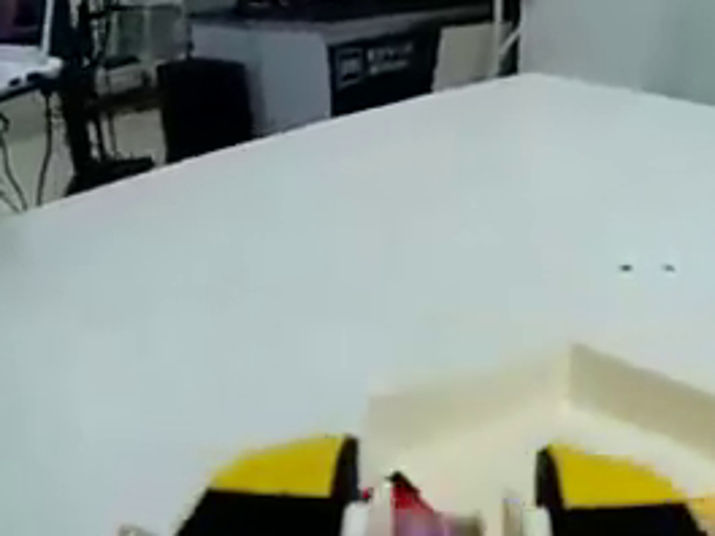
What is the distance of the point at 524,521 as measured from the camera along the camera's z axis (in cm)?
8.4

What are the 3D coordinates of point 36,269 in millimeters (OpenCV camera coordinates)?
(-276, 11, 431)

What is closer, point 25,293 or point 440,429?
point 440,429

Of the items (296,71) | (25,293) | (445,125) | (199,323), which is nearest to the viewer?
(199,323)

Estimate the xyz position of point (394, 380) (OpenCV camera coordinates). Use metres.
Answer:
(0.019, 0.063, 0.313)

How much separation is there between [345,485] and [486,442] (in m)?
0.185

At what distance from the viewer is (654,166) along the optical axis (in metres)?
0.567

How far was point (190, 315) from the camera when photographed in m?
0.373

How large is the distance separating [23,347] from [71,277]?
9.2 centimetres

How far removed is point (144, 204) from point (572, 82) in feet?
2.516

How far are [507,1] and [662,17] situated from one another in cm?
73.7

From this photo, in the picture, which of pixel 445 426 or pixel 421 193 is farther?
pixel 421 193

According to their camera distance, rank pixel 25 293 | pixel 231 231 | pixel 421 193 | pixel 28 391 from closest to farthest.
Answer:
pixel 28 391
pixel 25 293
pixel 231 231
pixel 421 193

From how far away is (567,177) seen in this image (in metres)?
0.550

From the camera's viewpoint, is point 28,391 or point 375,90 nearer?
point 28,391

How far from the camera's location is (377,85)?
7.215ft

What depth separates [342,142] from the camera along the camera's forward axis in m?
0.678

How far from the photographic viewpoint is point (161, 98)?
252.2cm

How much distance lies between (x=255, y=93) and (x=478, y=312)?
7.538 ft

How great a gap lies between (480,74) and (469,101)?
1.817 m

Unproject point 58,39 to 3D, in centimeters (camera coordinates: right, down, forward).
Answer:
(-36.3, -24.8, 56.1)

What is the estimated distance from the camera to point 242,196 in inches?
21.51

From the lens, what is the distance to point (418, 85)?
7.610ft
